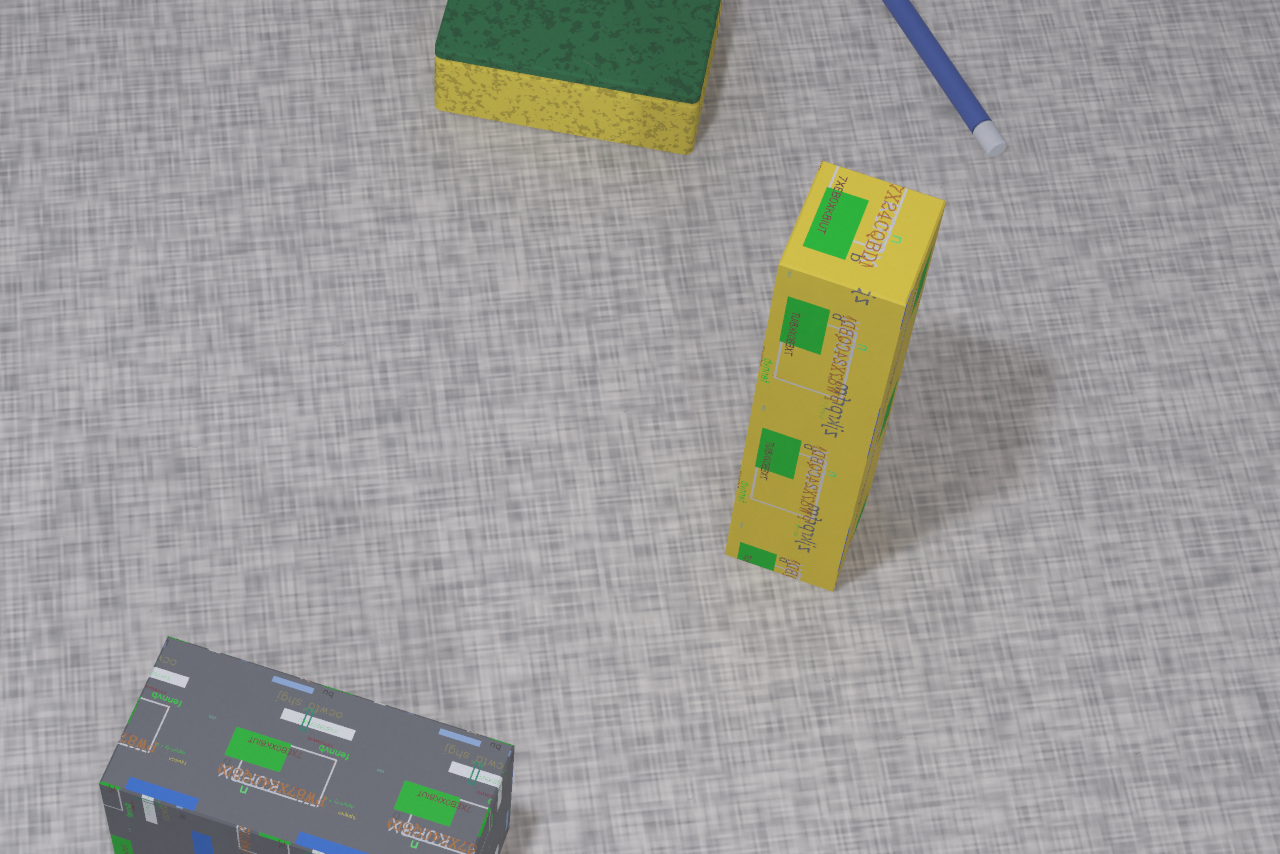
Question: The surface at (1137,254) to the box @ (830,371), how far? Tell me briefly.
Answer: About 26 centimetres apart.

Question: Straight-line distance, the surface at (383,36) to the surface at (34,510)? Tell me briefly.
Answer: About 27 centimetres.

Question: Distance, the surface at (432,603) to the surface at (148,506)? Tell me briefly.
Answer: Close to 12 centimetres.

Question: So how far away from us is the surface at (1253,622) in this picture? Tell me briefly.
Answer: Roughly 107 centimetres from the viewpoint.

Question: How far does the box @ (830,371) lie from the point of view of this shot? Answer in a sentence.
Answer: That's 95 centimetres.

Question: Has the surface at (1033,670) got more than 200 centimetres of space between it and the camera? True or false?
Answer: False

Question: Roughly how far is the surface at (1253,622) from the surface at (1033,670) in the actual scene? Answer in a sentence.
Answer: I'd say 9 centimetres.

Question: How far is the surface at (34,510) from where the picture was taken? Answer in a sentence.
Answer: The depth is 106 centimetres.

